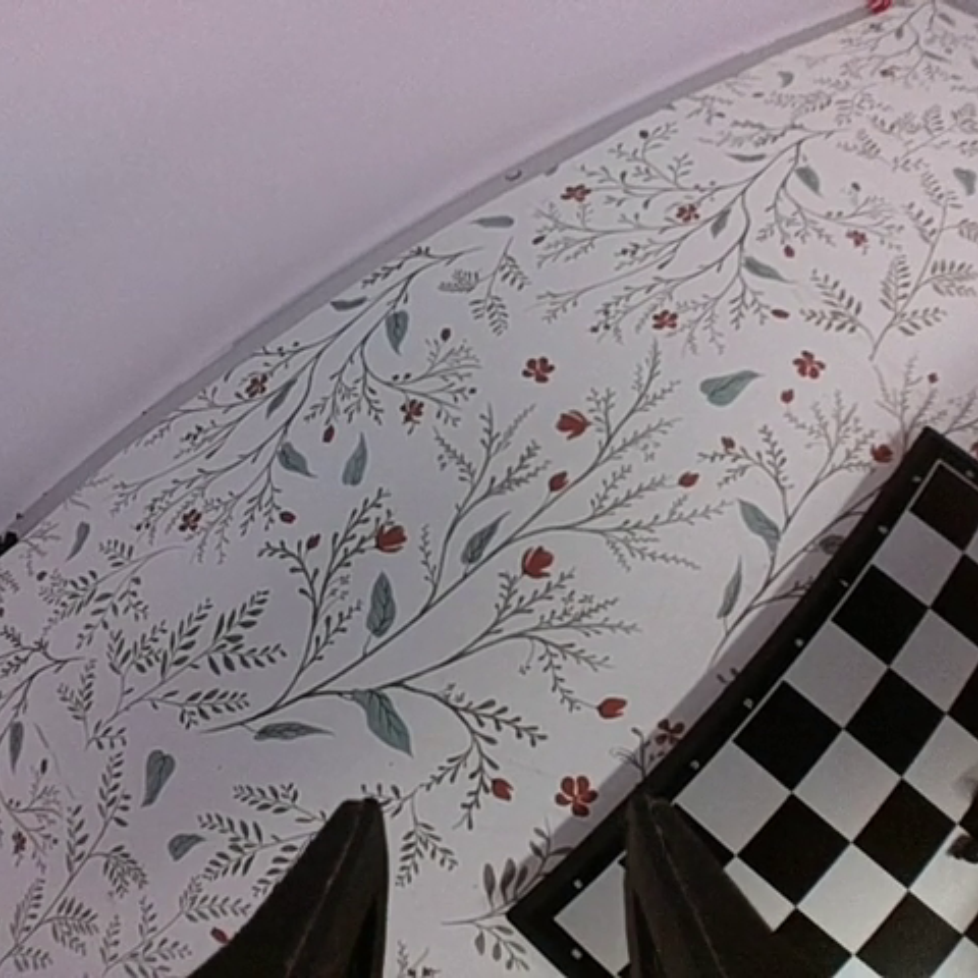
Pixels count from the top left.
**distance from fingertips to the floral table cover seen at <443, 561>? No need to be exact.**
233 millimeters

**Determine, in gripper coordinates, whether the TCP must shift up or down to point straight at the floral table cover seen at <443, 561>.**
down

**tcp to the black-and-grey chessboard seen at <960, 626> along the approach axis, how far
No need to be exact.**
128 millimeters

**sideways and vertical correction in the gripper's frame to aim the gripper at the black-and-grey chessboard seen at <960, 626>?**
187 millimeters to the right, 70 millimeters down

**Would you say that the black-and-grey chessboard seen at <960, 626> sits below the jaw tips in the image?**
no

